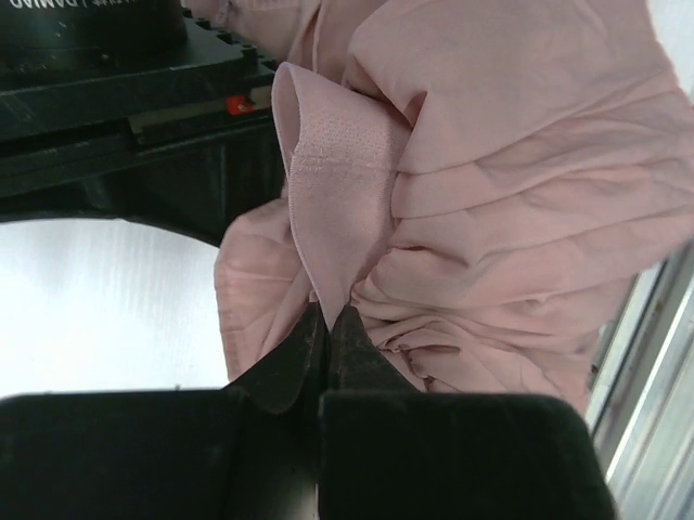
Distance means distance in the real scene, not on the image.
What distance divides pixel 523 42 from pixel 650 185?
0.07 metres

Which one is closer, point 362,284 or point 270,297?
point 362,284

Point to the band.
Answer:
(336, 206)

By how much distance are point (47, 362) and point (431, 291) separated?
0.716ft

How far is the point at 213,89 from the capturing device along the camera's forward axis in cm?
12.0

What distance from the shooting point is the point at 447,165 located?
0.14 metres

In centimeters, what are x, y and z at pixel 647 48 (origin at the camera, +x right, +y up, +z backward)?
(11.9, 8.7, -16.8)

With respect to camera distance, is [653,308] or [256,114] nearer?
[256,114]

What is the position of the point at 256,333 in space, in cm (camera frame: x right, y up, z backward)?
(-4.3, -3.1, -19.4)

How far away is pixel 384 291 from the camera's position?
141mm

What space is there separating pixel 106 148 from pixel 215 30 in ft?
0.17

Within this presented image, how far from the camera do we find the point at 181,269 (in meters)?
0.22

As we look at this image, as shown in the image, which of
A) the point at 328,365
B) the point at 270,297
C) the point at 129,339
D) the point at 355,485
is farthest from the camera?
the point at 129,339

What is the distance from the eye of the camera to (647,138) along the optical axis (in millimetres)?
159

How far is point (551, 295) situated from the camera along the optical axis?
0.15 m

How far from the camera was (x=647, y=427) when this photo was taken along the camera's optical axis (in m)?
0.26

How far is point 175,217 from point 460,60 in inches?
4.47

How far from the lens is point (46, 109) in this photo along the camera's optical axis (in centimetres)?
9.9
